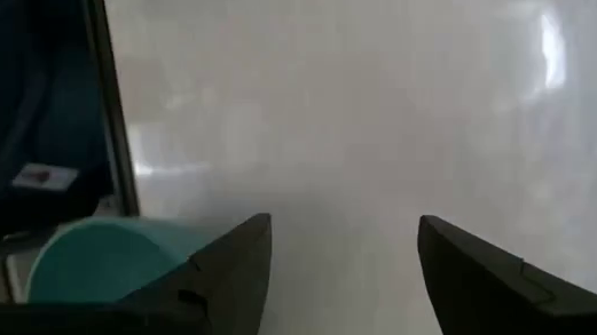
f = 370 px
offset to the green bowl @ (100, 260), gripper frame ... left: 15.9 cm, then down: 9.6 cm, then forward: 12.4 cm
